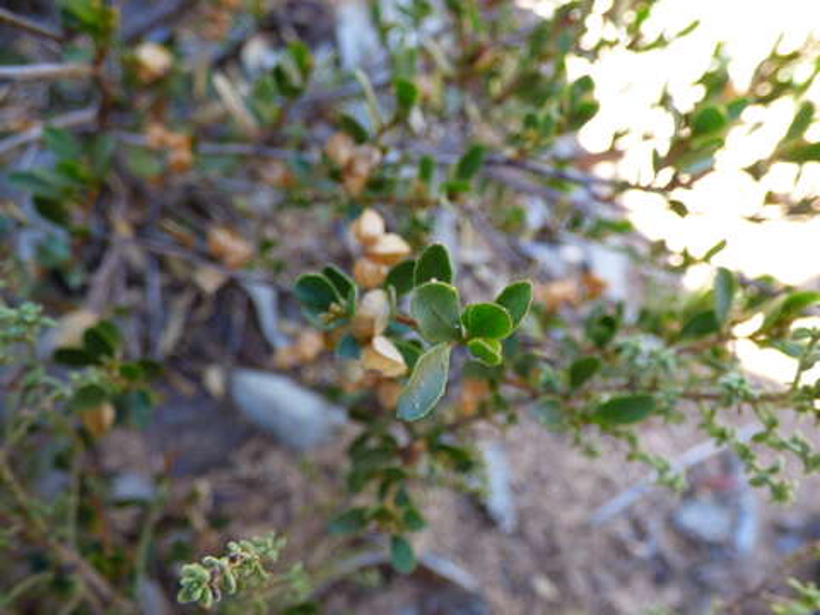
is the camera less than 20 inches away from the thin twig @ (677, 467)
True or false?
True.
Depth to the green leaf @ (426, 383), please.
About 7.4 inches.
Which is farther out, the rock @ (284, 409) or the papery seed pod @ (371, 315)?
The rock.
